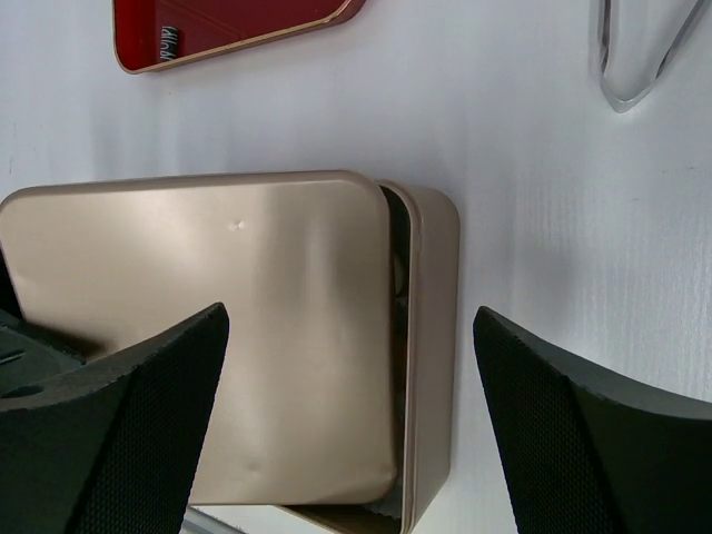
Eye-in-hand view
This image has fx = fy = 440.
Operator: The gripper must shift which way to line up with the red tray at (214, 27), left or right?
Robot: left
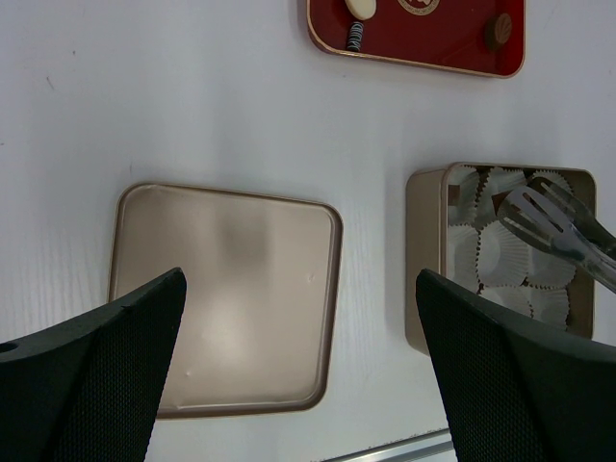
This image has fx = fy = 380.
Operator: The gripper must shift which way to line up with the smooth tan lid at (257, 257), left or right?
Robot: left
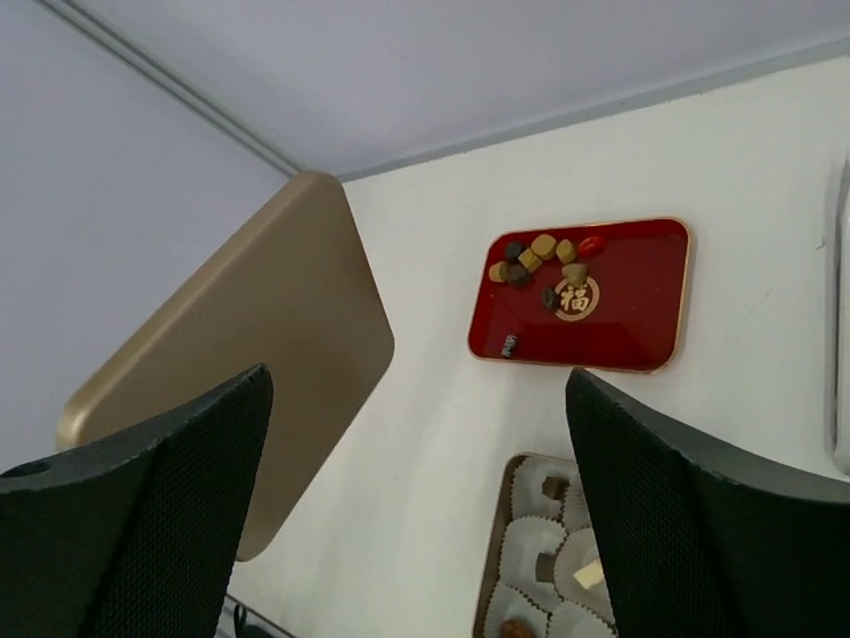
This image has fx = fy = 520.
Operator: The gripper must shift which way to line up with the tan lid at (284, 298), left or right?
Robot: left
